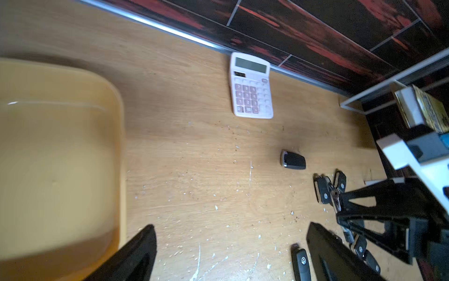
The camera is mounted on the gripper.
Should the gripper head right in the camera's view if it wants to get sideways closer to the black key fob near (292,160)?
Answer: yes
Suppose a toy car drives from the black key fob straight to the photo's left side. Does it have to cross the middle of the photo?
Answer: yes
